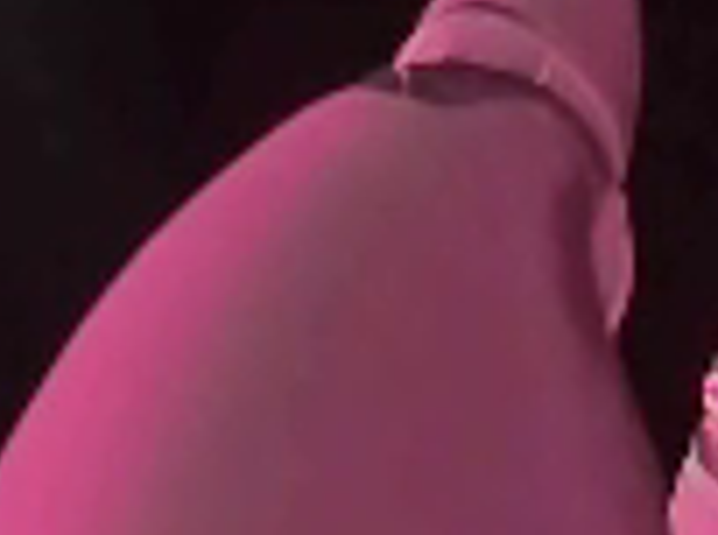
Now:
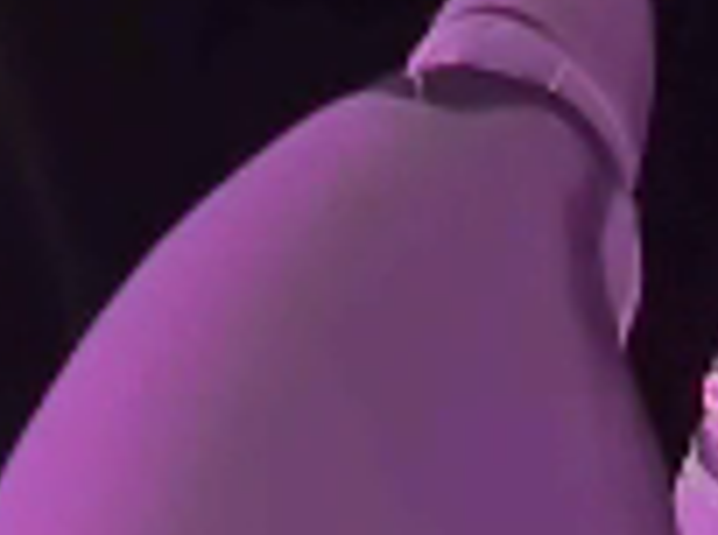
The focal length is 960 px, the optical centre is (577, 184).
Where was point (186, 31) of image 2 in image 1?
out of view
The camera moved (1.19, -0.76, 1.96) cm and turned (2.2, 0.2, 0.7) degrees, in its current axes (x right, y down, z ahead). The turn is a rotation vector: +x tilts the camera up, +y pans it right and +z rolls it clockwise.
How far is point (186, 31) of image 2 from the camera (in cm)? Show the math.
Same point in image 1: out of view, so can't triangulate
Estimated depth ~ 62.0 cm
